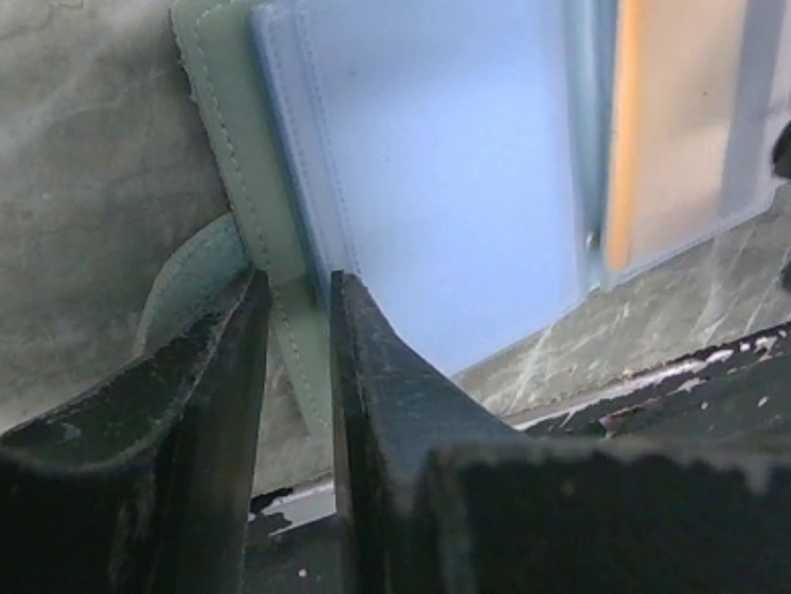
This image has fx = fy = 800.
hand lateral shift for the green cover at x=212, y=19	2.1 cm left
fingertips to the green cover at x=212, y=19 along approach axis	2.3 cm
